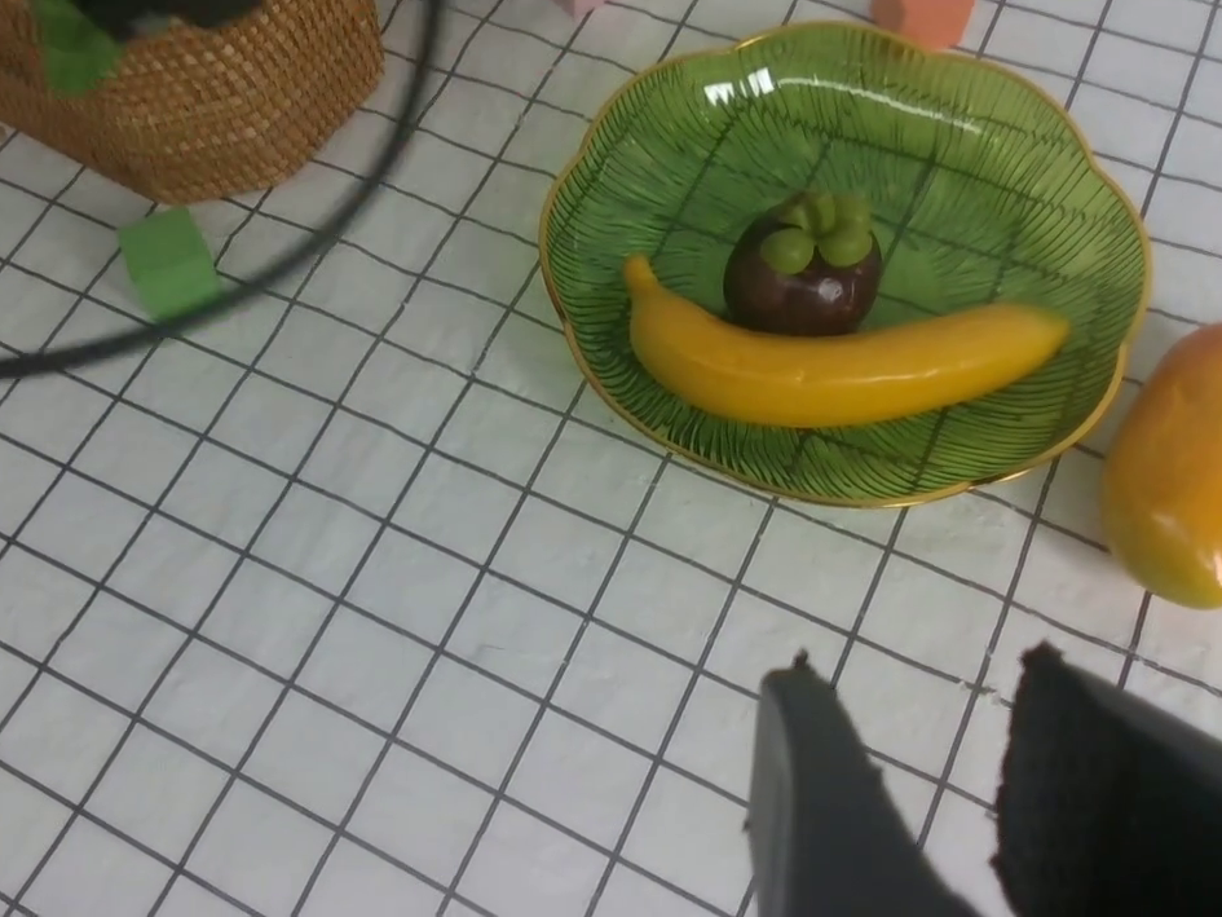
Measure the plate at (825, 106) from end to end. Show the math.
Real size: about 24.5 cm
Opposite edges: (556, 182), (1127, 349)
Apparent size = sqrt((1127 - 556)^2 + (349 - 182)^2) = 595 px
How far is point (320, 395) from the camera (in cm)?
53.3
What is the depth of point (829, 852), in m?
0.084
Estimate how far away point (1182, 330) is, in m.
0.510
